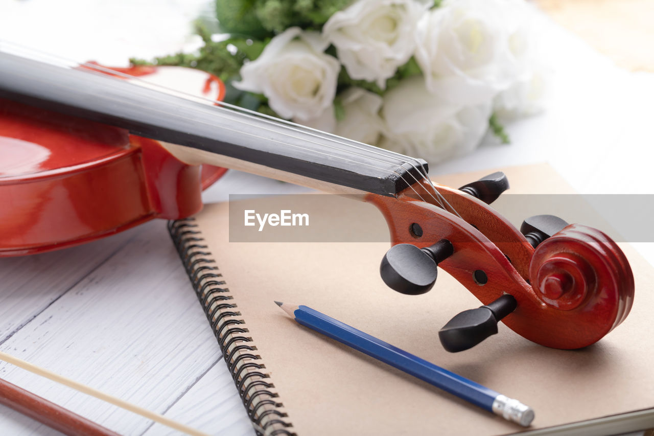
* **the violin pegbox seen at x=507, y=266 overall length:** 10.7 cm
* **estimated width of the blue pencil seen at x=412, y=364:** 0.7 cm
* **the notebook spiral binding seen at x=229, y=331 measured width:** 1.2 cm
